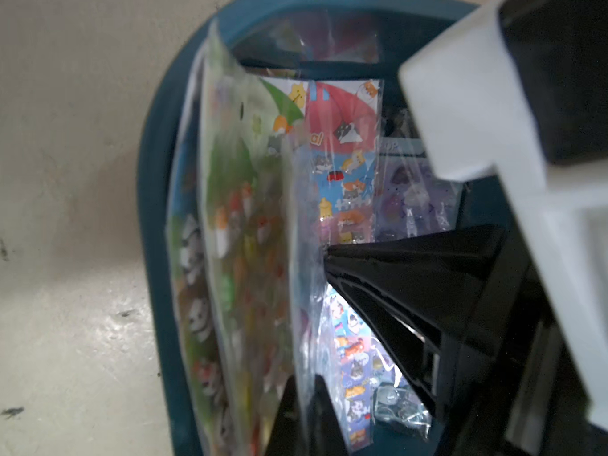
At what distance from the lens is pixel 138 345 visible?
13.9 centimetres

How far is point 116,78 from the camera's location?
11.0 cm

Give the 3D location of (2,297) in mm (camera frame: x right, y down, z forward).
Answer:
(-113, 24, 115)

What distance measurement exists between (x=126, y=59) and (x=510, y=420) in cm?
16.4

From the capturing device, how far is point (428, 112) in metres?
0.066

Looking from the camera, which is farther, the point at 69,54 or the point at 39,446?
the point at 39,446

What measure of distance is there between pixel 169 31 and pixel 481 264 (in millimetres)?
144

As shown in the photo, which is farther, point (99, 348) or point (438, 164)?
point (99, 348)

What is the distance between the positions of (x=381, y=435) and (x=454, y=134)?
18.2 cm

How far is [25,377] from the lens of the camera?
0.408ft

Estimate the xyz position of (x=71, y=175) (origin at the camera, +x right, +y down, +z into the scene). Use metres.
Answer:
(-0.087, -0.019, 0.113)

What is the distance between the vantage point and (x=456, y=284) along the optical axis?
0.344ft

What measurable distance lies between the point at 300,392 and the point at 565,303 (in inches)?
2.48

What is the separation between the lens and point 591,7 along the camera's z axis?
4.4 centimetres

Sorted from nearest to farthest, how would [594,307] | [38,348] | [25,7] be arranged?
1. [594,307]
2. [25,7]
3. [38,348]

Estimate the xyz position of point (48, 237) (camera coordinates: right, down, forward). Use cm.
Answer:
(-9.7, 0.3, 11.5)

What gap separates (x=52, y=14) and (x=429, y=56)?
12.2 cm

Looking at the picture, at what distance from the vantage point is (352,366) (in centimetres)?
16.3

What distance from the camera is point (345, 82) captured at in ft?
0.423

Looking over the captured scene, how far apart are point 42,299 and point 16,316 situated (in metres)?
0.010

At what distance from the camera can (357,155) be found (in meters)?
0.139

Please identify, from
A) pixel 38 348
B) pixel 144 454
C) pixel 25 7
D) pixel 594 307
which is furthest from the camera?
pixel 144 454

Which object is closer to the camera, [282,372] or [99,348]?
[282,372]
